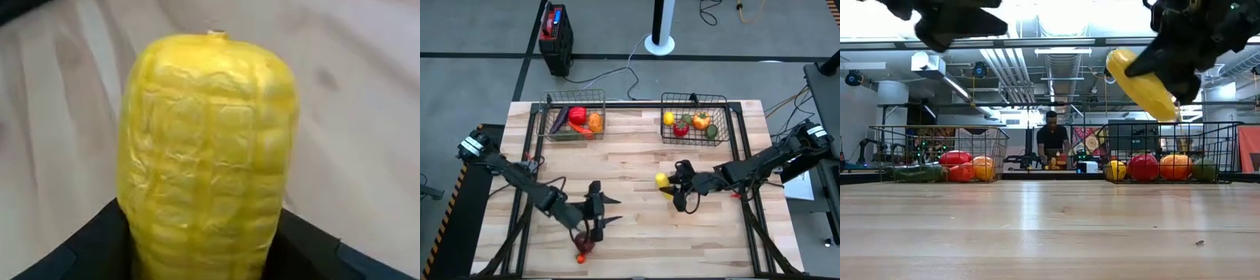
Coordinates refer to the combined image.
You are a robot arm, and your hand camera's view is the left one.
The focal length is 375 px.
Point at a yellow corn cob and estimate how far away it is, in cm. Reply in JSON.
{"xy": [207, 166], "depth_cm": 7.1}
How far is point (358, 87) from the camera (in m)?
0.283
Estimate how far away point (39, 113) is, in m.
0.394
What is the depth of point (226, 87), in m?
0.068
